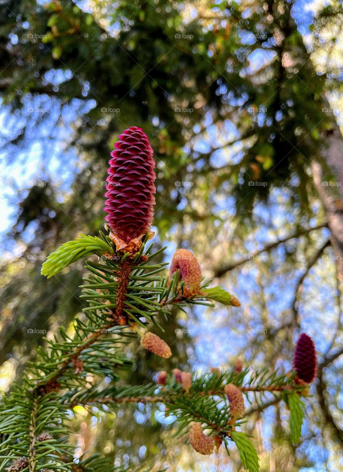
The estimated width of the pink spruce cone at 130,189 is 0.020 m.
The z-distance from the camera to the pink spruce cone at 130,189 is 0.191 m.
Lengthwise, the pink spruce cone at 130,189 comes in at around 0.050 m.
